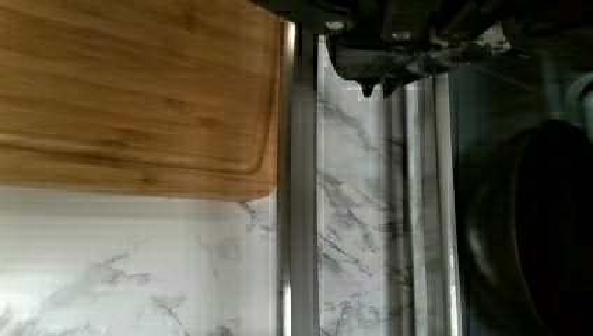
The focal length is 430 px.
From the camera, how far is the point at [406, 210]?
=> Roughly 35.7 centimeters
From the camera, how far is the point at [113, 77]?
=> Roughly 23.0 centimeters
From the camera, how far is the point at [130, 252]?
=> Roughly 24.0 centimeters
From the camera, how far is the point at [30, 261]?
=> Roughly 21.5 centimeters
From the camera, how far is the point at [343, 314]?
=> Roughly 30.7 centimeters
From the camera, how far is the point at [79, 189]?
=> Roughly 23.0 centimeters
